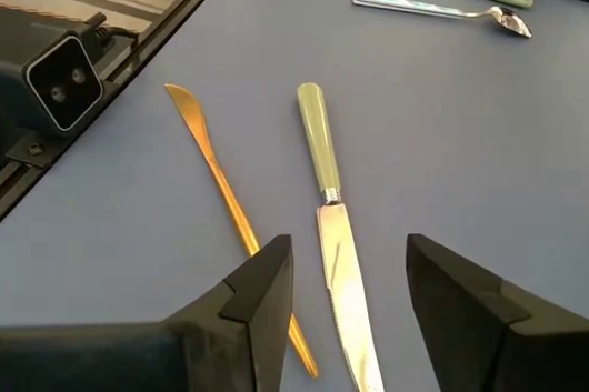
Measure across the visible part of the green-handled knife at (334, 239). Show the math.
Real size ≈ 1.9 cm
Edge pixels: (321, 242), (351, 236)
Size in pixels = √((351 − 321)² + (242 − 236)²) = 31 px
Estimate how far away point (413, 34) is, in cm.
35.9
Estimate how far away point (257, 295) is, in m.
0.067
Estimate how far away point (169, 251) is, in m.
0.196
